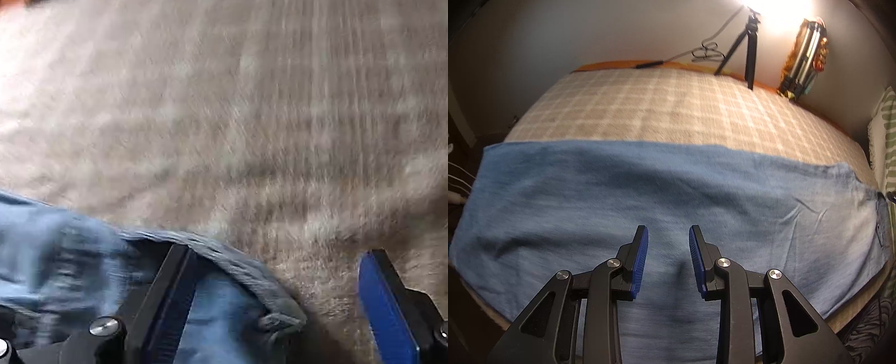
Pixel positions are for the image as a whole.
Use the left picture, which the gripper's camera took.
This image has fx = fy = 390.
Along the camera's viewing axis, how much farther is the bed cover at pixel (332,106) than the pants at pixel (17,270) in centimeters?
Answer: Roughly 4.3cm.
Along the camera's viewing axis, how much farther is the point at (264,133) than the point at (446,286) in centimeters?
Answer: Roughly 6.5cm.
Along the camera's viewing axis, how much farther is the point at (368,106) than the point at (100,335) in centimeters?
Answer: Roughly 12.7cm.
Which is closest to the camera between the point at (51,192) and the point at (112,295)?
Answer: The point at (112,295).
